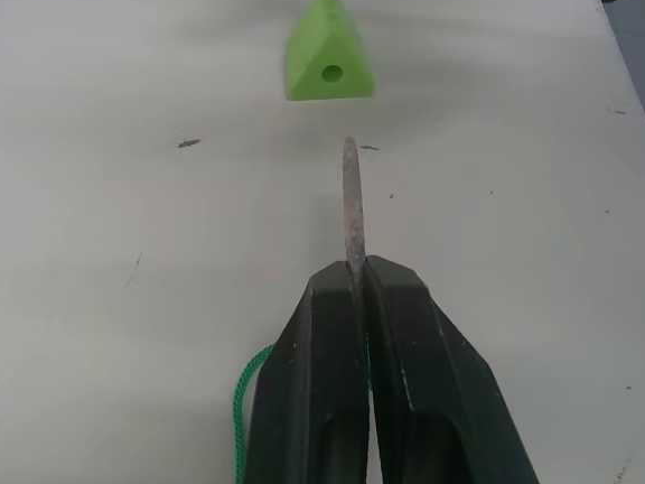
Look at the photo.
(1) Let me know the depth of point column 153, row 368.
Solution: 119mm.
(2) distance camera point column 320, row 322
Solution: 70mm.
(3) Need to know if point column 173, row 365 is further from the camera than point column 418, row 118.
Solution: Nope.
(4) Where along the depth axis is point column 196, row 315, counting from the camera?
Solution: 126mm.
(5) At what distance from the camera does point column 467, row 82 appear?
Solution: 182mm.
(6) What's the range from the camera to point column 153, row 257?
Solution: 135mm.
